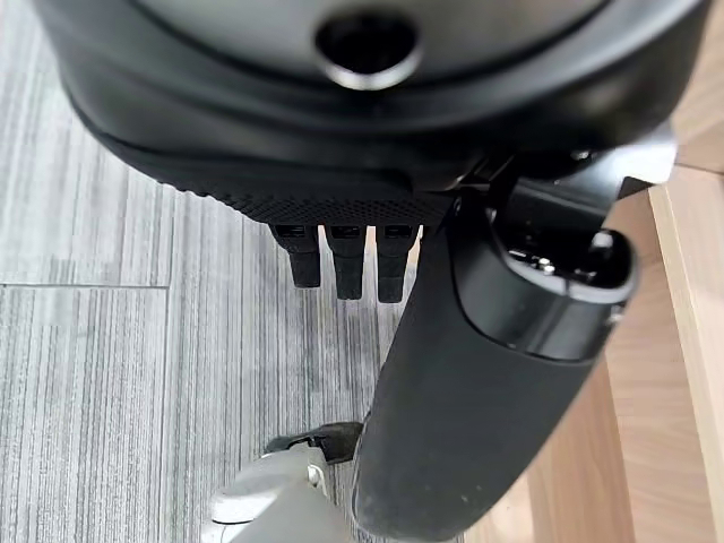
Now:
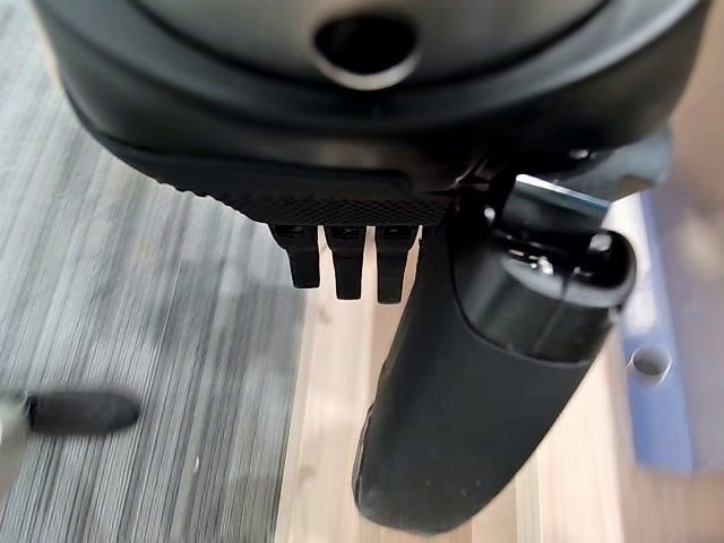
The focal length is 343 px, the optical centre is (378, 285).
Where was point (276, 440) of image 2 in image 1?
hidden
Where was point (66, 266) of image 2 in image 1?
[283, 344]
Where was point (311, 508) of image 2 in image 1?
hidden
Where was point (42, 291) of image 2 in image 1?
[274, 365]
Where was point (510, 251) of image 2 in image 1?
on the gripper
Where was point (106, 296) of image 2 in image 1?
[313, 360]
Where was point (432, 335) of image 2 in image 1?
on the gripper
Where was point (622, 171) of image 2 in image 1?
on the gripper
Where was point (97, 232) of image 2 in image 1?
[295, 313]
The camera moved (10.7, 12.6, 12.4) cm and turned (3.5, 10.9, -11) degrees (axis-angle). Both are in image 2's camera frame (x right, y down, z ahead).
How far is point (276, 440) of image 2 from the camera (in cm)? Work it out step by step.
Same point in image 1: hidden, so can't triangulate
Estimated depth ≈ 53.7 cm
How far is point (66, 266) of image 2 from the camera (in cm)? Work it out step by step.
Same point in image 1: (283, 344)
Lens distortion: small
Without the rotation = (283, 344) rotated by (-3.5, -10.9, 11) degrees = (194, 344)
Shift in x = 194 - 66 = 128 px
Pixels from centre = 194 - 378 = -184 px
Depth = (focal length · move right - pixels from centre · move ahead) / shift = (343 · 10.7 - (-184) · 12.4) / 128 = (3670.1 - (-2281.6)) / 128 = 5951.7 / 128 = 46.5 cm
